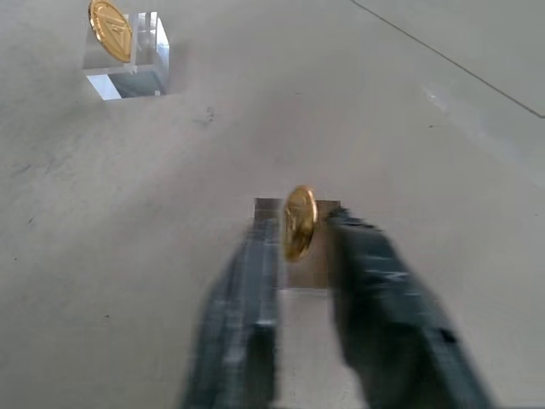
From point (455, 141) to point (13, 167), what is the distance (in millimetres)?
199

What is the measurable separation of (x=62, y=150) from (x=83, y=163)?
0.014 m

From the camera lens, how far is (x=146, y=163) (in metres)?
0.147

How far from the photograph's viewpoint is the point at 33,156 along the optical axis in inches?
5.93

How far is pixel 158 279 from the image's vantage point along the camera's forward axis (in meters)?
0.124

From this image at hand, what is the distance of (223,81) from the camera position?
16.5cm

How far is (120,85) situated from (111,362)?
0.395 ft

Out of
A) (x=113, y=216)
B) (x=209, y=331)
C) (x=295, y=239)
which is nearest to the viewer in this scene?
(x=209, y=331)

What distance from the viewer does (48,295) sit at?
0.401 feet

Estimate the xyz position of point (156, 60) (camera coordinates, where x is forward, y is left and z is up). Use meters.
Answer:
(0.155, 0.052, 0.067)

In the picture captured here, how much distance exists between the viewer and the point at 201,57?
0.566ft

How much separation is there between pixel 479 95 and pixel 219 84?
0.128 meters

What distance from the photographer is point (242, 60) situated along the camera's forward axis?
171mm

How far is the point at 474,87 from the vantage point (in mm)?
166

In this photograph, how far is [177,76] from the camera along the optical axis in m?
0.168

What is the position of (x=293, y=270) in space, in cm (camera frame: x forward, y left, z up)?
(10.3, -0.8, -2.0)

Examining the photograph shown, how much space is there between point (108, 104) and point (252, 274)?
0.136m

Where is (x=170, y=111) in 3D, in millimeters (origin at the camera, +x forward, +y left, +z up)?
(159, 46, 45)

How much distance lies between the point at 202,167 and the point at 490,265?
0.399 ft

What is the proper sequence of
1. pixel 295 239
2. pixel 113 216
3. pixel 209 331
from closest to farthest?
1. pixel 209 331
2. pixel 295 239
3. pixel 113 216

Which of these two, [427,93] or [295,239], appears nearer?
[295,239]

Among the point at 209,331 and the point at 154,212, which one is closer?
the point at 209,331
